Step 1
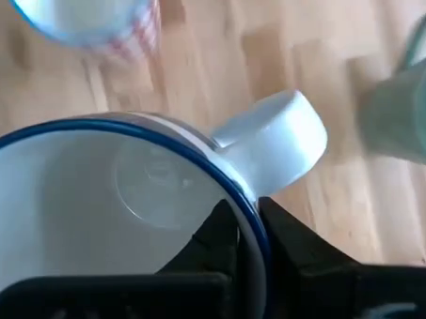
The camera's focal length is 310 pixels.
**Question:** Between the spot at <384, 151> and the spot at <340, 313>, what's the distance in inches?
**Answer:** Best guess: 10.7 inches.

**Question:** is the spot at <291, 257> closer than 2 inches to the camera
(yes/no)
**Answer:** No

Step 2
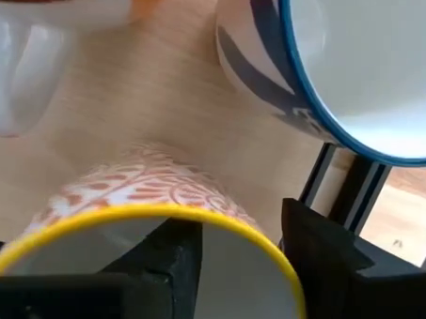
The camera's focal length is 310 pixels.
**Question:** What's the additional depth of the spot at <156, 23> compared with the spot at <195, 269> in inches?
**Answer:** Depth difference is 2.8 inches.

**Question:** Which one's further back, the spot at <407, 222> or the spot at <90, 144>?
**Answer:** The spot at <407, 222>, I'd say.

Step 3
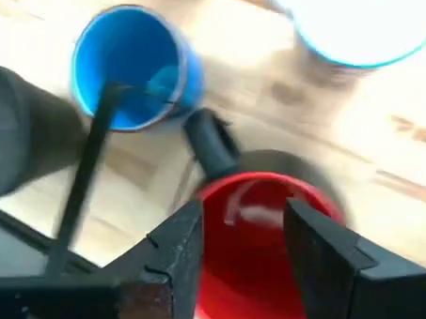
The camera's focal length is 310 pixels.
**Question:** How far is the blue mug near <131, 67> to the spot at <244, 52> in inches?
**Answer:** Approximately 4.2 inches.

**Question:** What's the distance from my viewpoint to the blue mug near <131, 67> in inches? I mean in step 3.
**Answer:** Close to 10.8 inches.

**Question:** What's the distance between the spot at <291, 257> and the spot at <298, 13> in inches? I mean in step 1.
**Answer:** I get 11.1 inches.

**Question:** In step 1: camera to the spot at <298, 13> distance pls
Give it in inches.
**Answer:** 11.4 inches from the camera.

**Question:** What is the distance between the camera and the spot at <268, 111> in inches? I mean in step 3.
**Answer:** Estimated at 11.5 inches.

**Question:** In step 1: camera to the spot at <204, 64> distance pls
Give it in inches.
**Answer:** Close to 11.4 inches.

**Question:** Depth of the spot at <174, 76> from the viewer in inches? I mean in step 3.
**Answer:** Maybe 12.0 inches.

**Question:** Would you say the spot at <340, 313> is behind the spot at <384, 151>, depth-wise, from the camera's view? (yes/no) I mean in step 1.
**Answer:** No

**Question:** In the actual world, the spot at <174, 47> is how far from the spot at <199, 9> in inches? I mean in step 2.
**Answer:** About 0.9 inches, straight-line.

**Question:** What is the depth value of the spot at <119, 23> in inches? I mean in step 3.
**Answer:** Around 8.6 inches.

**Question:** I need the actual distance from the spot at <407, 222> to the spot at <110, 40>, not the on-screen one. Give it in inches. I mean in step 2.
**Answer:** That's roughly 11.8 inches.

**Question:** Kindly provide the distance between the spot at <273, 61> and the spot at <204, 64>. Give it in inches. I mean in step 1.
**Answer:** Around 2.6 inches, point to point.

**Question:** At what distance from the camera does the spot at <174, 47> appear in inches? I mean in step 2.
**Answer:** That's 6.5 inches.

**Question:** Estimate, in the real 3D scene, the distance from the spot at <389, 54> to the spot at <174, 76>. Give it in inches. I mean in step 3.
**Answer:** Best guess: 7.7 inches.

